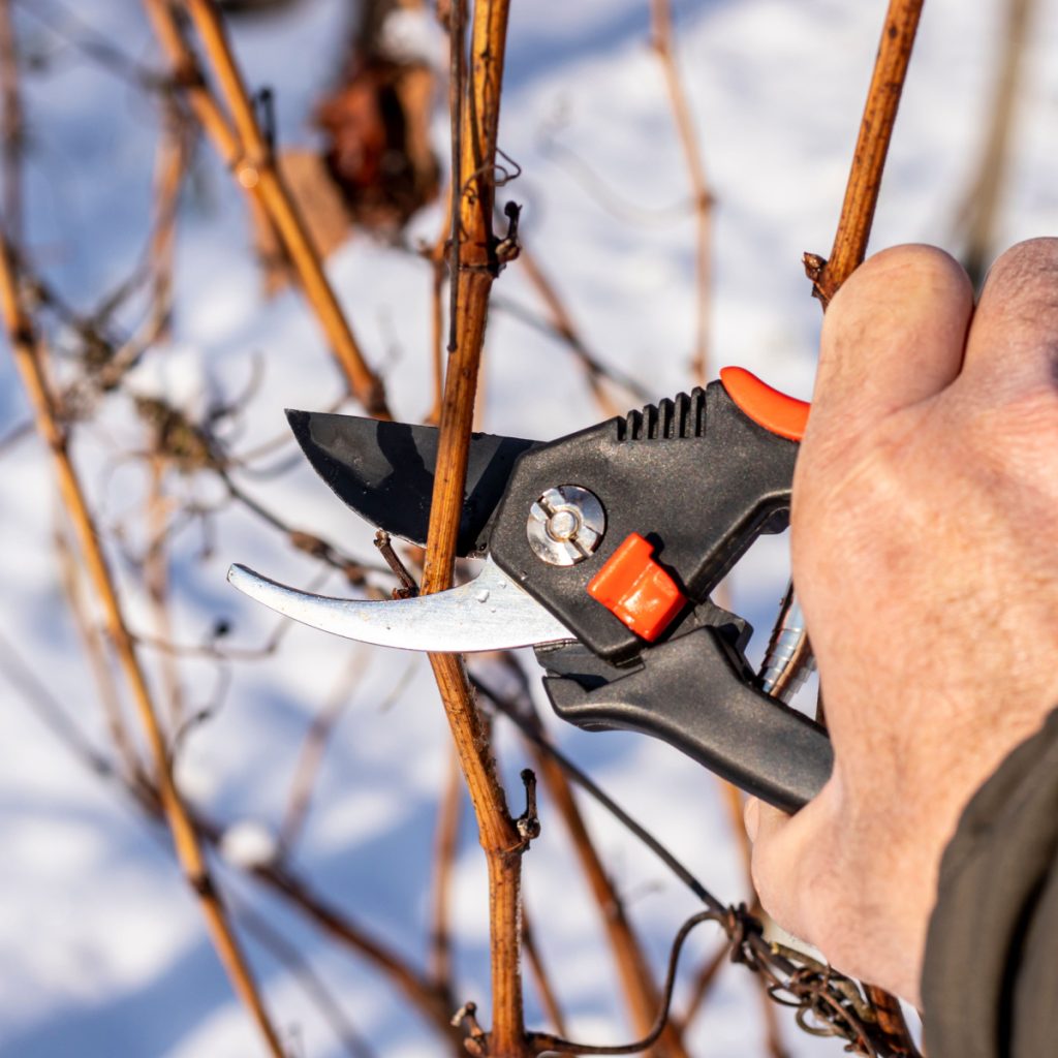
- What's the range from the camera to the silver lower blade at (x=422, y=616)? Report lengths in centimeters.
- approximately 37.3 centimeters
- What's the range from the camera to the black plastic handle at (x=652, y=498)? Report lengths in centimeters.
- approximately 39.1 centimeters
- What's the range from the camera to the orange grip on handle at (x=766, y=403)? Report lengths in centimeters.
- approximately 38.1 centimeters
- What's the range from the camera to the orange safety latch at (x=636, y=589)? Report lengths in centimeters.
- approximately 38.3 centimeters
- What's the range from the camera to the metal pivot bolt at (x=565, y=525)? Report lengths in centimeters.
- approximately 38.7 centimeters
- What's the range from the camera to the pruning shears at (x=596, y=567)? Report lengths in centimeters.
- approximately 38.7 centimeters
